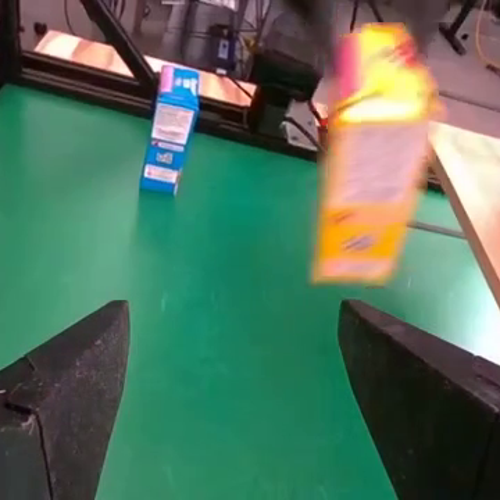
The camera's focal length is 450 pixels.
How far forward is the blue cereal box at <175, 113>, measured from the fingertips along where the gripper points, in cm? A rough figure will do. 37 cm forward.
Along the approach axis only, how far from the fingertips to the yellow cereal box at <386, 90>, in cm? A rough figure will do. 11 cm along the approach axis.
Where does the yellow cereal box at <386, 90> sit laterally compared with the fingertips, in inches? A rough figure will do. 3 in to the right, roughly.
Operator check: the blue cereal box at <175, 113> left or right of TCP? It's left for the blue cereal box at <175, 113>.
